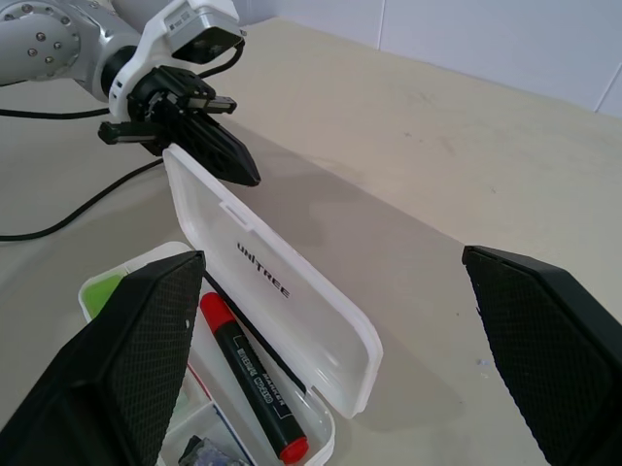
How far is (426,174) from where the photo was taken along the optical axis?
1.324ft

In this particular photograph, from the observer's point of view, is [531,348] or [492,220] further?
[492,220]

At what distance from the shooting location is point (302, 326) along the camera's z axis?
0.205 metres

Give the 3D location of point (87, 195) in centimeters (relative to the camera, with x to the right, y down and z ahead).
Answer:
(-21.1, -3.7, 36.8)

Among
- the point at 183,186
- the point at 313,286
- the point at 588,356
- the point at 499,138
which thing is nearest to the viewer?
the point at 588,356

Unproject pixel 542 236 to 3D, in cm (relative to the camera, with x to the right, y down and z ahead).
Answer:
(21.0, 0.3, 33.7)

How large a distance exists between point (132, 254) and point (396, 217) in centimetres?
22.9

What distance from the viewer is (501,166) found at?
41.4 centimetres

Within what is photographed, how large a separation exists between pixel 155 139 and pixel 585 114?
1.720ft

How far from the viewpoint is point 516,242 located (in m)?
0.332

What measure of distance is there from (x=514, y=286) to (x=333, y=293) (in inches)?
3.99

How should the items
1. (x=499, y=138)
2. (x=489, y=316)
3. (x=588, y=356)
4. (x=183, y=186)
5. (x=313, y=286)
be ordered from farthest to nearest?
(x=499, y=138) > (x=183, y=186) > (x=313, y=286) > (x=489, y=316) > (x=588, y=356)

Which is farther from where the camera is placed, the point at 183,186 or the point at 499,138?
the point at 499,138

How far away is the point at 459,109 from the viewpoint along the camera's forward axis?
0.503 m

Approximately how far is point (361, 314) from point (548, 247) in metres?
0.246

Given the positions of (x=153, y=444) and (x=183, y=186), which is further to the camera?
(x=183, y=186)

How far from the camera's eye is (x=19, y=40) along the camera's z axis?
0.825ft

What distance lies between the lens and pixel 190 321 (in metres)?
0.091

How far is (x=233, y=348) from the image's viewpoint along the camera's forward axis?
9.48 inches

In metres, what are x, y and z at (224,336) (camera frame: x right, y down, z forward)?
(-0.053, 0.067, 0.248)

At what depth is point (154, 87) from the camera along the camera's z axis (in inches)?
10.51

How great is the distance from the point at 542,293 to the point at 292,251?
0.435 feet

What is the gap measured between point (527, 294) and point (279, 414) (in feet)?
0.566
